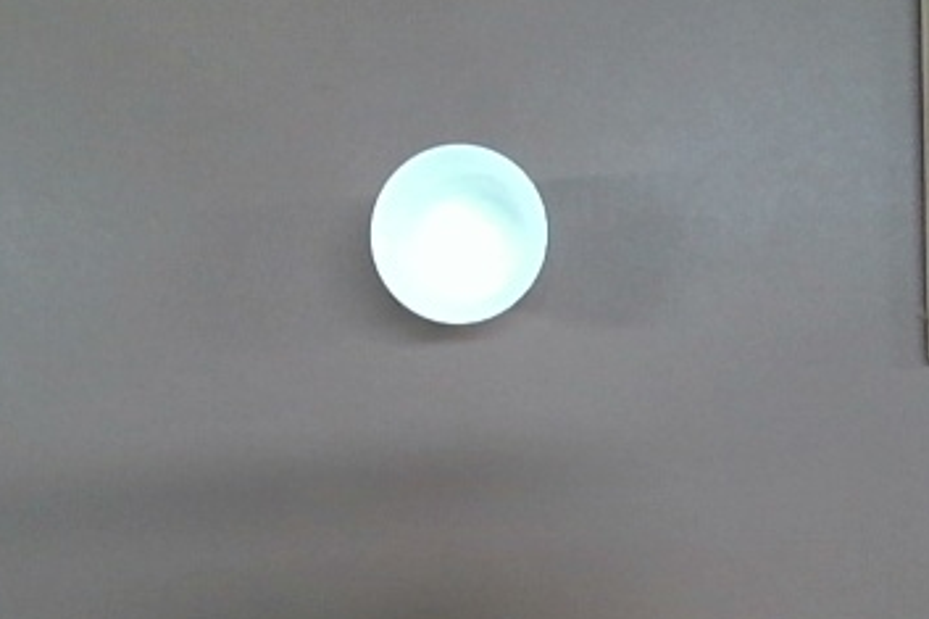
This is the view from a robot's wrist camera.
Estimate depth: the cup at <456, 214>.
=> The depth is 47.9 cm.
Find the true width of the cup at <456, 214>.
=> It measures about 7.7 cm.
